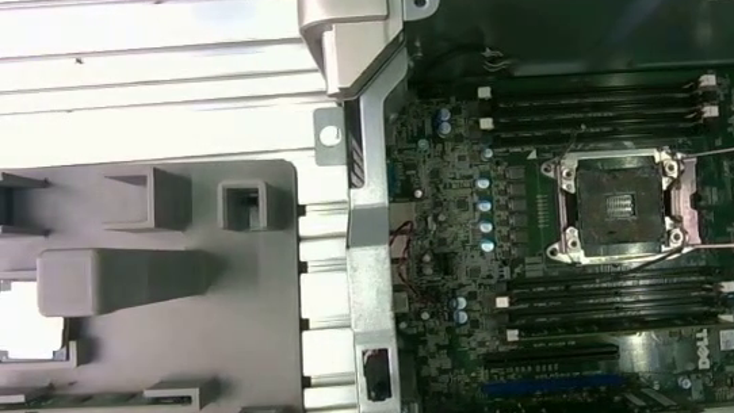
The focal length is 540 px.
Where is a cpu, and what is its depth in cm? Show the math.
Location: (16, 322)
Edges: (31, 282), (33, 360)
Size in pixels = sqrt((33 - 31)^2 + (360 - 282)^2) = 78 px
Physical size: about 5.2 cm
Distance from the camera = focal length * physical size / size in pixels = 540 * 5.2 / 78 = 36.0 cm
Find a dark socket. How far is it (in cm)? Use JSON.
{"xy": [619, 206], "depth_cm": 35.7}
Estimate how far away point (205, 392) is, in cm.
35.2
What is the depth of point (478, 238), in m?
0.36
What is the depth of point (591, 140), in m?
0.36
